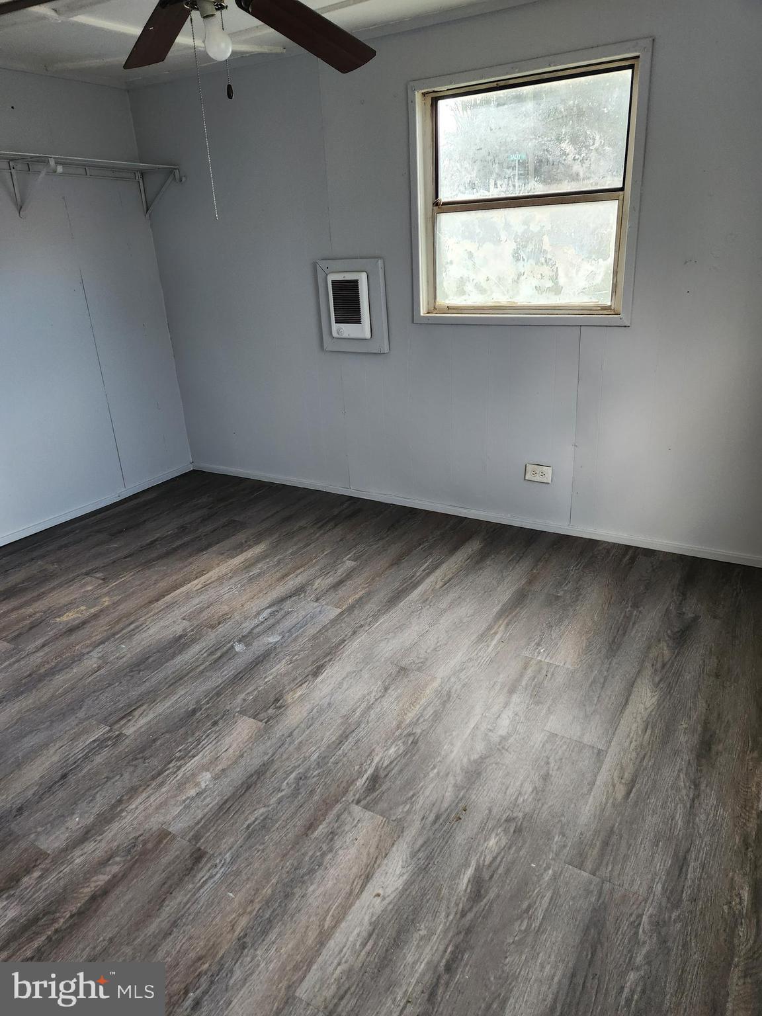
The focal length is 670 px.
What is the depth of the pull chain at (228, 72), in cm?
159.9
